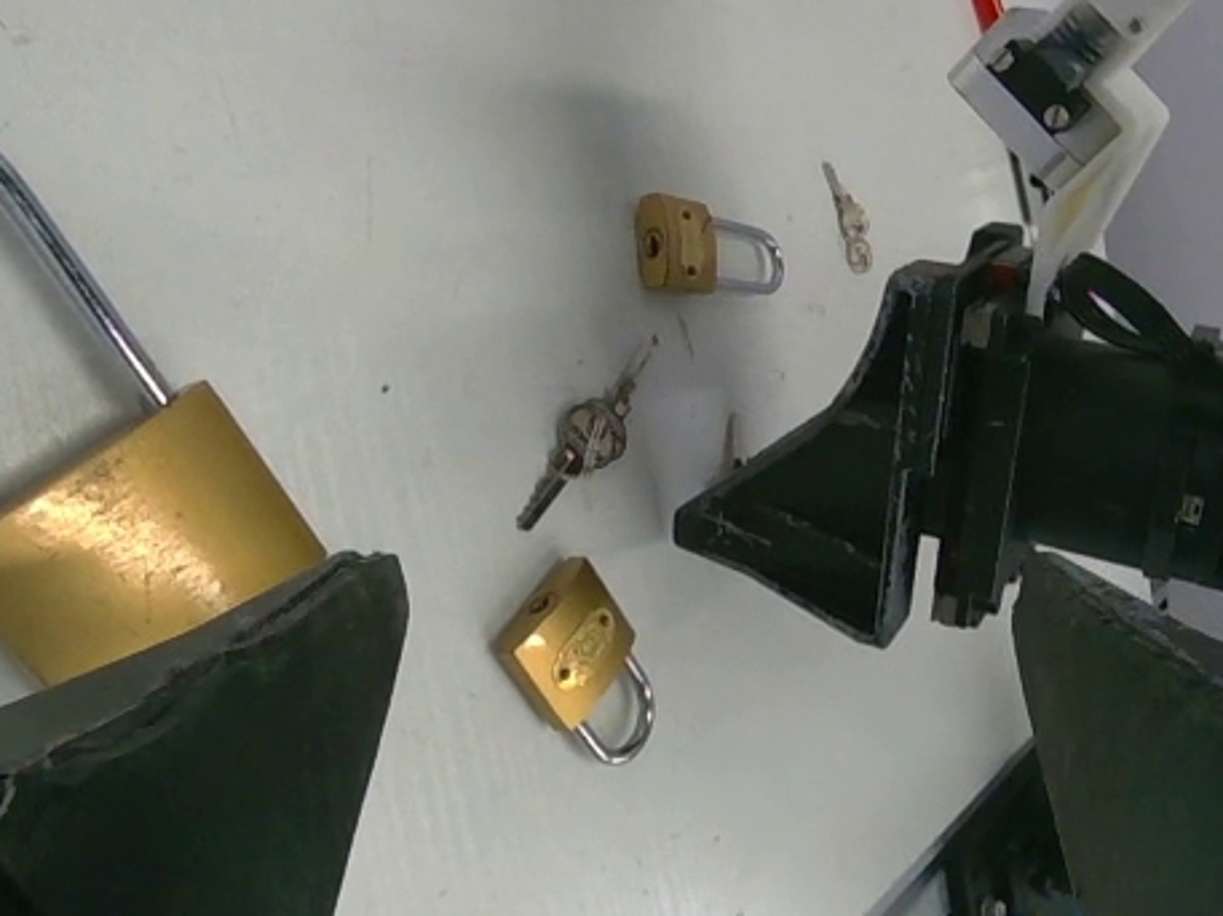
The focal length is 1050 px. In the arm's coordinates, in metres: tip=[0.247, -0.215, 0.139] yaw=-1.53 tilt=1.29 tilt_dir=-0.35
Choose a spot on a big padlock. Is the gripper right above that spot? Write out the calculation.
Big padlock: pixel (169, 528)
Where the gripper would land: (247, 602)
Error right in the picture ~ -0.026 m
Error up in the picture ~ 0.011 m
Picture right, in the arm's axes = (cos(yaw), sin(yaw)) = (cos(-1.53), sin(-1.53)) = (0.041, -0.999)
Picture up, in the arm's axes = (-sin(yaw), cos(yaw)) = (0.999, 0.041)
Move = error right * picture right + error up * picture up = -0.026 * (0.041, -0.999) + 0.011 * (0.999, 0.041) = (0.010, 0.026) m
Goal = tip + move = (0.247, -0.215) + (0.010, 0.026) = (0.257, -0.189) m
Distance to move = sqrt(0.010**2 + 0.026**2) = 0.028 m
Lined up (within 0.02 m)? 0.028 >= 0.02, so no
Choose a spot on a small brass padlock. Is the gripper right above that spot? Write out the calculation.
Small brass padlock: pixel (568, 638)
Where the gripper would land: (247, 602)
Error right in the picture ~ 0.085 m
Error up in the picture ~ -0.005 m
Picture right, in the arm's axes = (cos(yaw), sin(yaw)) = (cos(-1.53), sin(-1.53)) = (0.041, -0.999)
Picture up, in the arm's axes = (-sin(yaw), cos(yaw)) = (0.999, 0.041)
Move = error right * picture right + error up * picture up = 0.085 * (0.041, -0.999) + (-0.005) * (0.999, 0.041) = (-0.002, -0.085) m
Goal = tip + move = (0.247, -0.215) + (-0.002, -0.085) = (0.245, -0.300) m
Distance to move = sqrt((-0.002)**2 + (-0.085)**2) = 0.085 m
Lined up (within 0.02 m)? 0.085 >= 0.02, so no
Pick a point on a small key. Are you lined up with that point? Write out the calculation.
Small key: pixel (590, 429)
Where the gripper would land: (247, 602)
Error right in the picture ~ 0.096 m
Error up in the picture ~ 0.055 m
Picture right, in the arm's axes = (cos(yaw), sin(yaw)) = (cos(-1.53), sin(-1.53)) = (0.041, -0.999)
Picture up, in the arm's axes = (-sin(yaw), cos(yaw)) = (0.999, 0.041)
Move = error right * picture right + error up * picture up = 0.096 * (0.041, -0.999) + 0.055 * (0.999, 0.041) = (0.059, -0.094) m
Goal = tip + move = (0.247, -0.215) + (0.059, -0.094) = (0.306, -0.309) m
Distance to move = sqrt(0.059**2 + (-0.094)**2) = 0.111 m
Lined up (within 0.02 m)? 0.111 >= 0.02, so no
